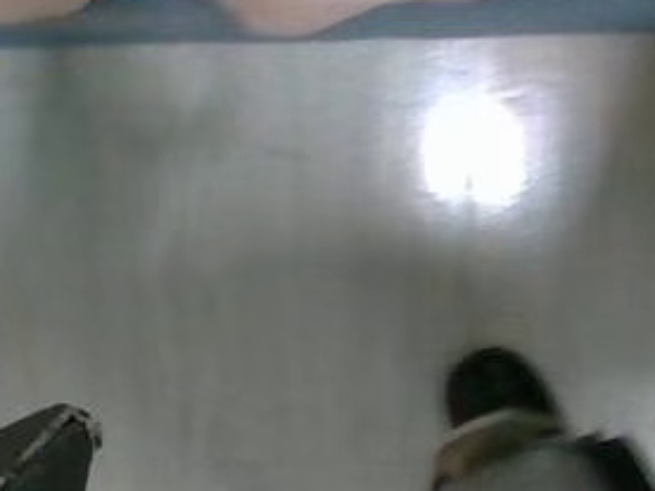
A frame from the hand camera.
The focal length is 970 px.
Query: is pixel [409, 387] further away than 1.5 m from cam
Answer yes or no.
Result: no
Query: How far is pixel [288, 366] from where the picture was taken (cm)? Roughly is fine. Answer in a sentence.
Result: Pixel [288, 366] is at a depth of 62 cm.
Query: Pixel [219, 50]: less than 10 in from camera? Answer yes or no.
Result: no
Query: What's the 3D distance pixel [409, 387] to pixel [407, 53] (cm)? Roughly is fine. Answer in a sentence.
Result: distance from pixel [409, 387] to pixel [407, 53] is roughly 21 cm
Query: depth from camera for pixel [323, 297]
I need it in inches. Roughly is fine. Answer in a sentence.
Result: Relative to the camera, pixel [323, 297] sits at a depth of 24 in.
